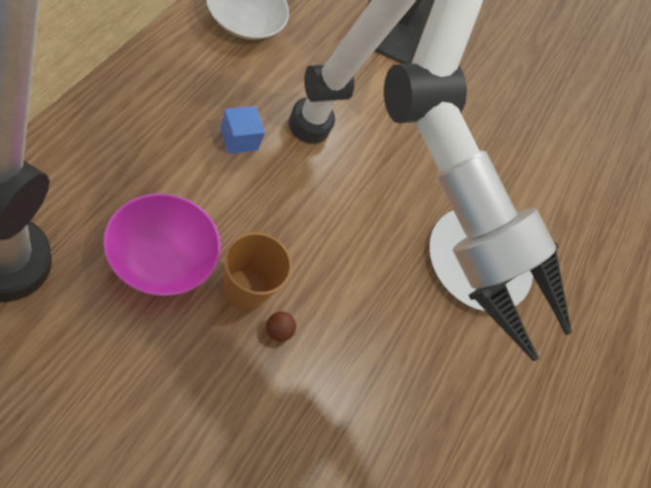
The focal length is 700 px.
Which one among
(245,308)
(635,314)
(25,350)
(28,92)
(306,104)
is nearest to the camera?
(28,92)

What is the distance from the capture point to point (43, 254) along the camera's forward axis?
2.800ft

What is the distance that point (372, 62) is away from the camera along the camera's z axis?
3.929ft

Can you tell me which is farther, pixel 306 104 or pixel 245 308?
pixel 306 104

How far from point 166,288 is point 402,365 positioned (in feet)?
1.096

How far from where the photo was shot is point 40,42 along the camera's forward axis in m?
2.144

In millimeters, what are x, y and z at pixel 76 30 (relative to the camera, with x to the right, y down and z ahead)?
(-771, -661, 2199)

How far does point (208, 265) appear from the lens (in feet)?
2.994

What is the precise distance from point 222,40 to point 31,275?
0.495 metres

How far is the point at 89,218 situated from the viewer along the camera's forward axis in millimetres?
928

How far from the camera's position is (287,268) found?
88.7 cm

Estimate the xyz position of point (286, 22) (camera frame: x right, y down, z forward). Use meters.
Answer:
(-0.063, -0.356, 1.132)

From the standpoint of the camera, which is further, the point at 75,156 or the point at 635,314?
the point at 635,314

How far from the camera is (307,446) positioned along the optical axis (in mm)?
877

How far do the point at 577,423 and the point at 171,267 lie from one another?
2.017 ft

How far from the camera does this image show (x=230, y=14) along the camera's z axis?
1147mm

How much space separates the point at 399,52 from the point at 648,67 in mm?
574
